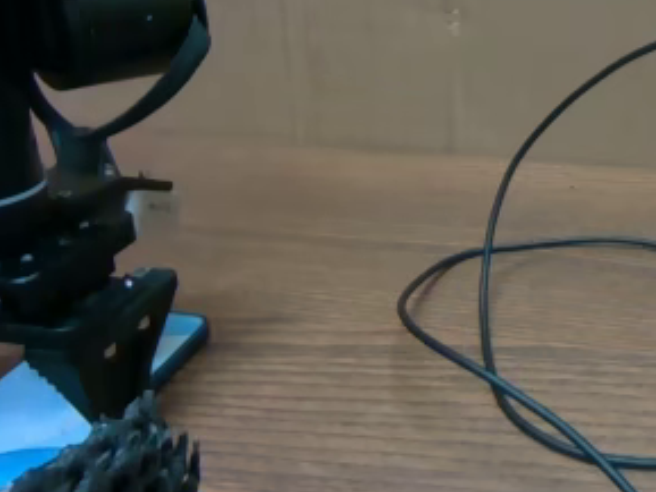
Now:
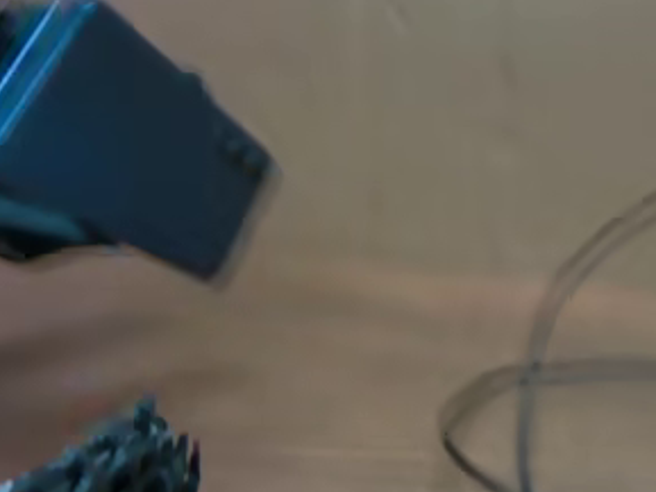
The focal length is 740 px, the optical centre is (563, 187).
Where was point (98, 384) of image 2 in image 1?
hidden
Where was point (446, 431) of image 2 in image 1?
[404, 310]
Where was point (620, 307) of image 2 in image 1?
[581, 179]
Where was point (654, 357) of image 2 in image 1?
[617, 227]
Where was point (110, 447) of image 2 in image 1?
on the gripper
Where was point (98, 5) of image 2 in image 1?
moved
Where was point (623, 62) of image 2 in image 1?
out of view
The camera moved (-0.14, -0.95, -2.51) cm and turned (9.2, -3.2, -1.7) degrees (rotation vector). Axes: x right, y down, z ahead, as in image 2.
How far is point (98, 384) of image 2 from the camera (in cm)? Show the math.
In image 1: hidden, so can't triangulate
Depth by eye ~ 47.5 cm
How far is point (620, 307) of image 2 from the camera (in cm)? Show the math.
In image 1: (581, 179)
Lens distortion: small
Without the rotation = (581, 179) rotated by (-9.2, 3.2, 1.7) degrees = (621, 300)
Disparity in y = 300 - 307 = -7 px, too small to triangulate
Depth by eye ~ 61.1 cm
